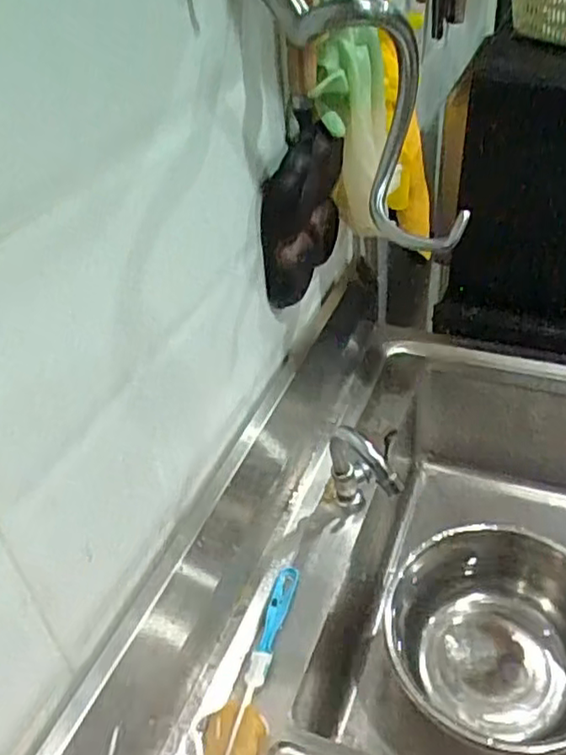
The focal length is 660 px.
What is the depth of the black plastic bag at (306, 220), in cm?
73.3
